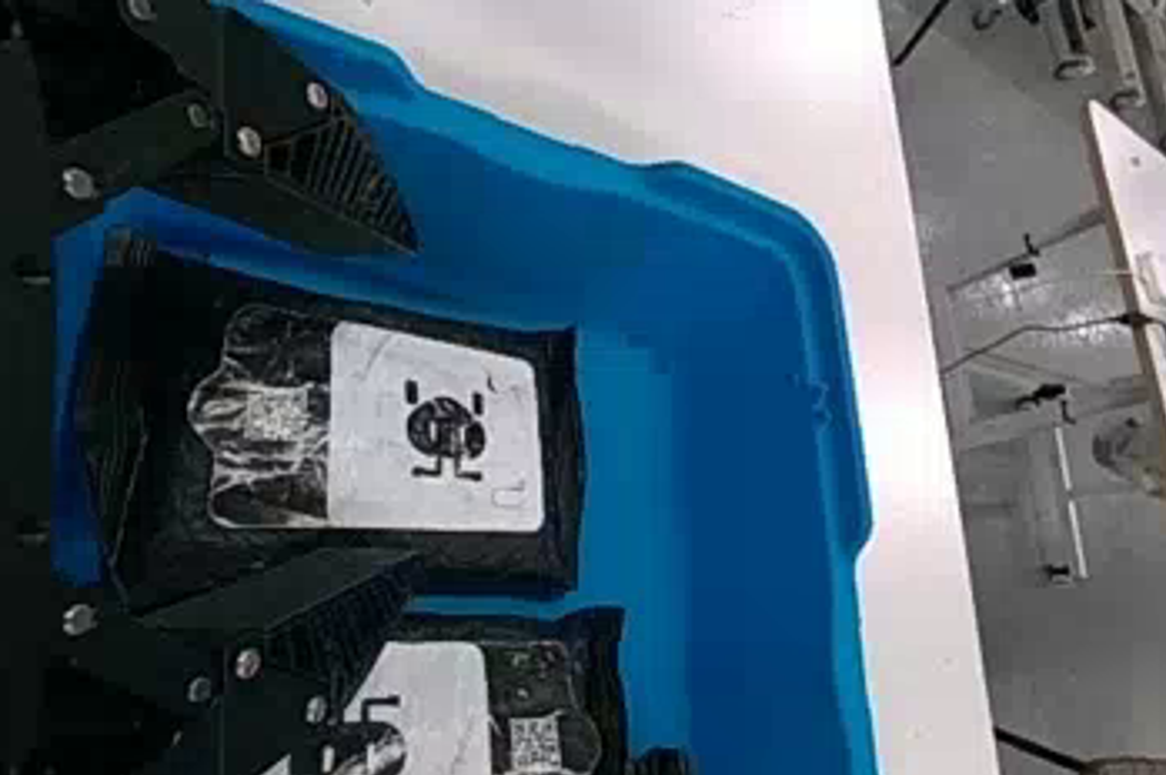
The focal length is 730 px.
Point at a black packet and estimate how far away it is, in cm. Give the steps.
Pixel: (202, 332)
Edges: (75, 420), (579, 420)
Apparent size = 579 - 75 = 504 px
Physical size ≈ 13.1 cm
Distance from the camera = focal length * physical size / apparent size = 730 * 13.1 / 504 = 19.0 cm
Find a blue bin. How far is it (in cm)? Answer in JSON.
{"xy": [633, 252], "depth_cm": 25.1}
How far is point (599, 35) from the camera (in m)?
0.34
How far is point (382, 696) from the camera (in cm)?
18.0
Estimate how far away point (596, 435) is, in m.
0.28
